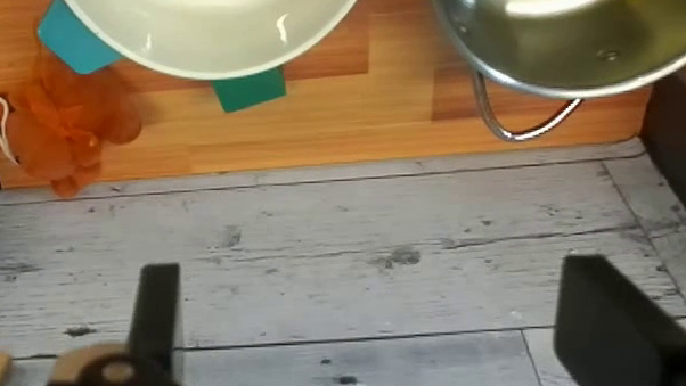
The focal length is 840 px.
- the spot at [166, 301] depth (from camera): 13.7 cm.
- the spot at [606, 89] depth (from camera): 34.2 cm.
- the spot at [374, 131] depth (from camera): 41.1 cm.
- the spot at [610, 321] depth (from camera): 15.3 cm.
